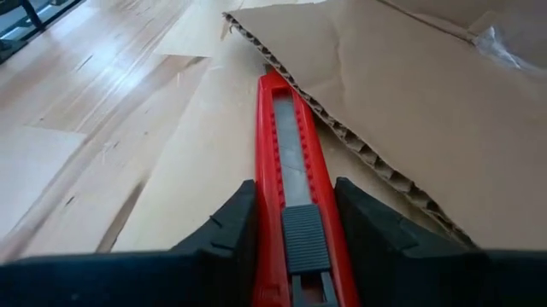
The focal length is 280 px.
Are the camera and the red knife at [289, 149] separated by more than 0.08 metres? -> Yep
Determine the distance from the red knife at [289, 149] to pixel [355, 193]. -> Approx. 0.031 metres
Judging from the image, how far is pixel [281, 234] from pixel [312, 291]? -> Approx. 0.018 metres
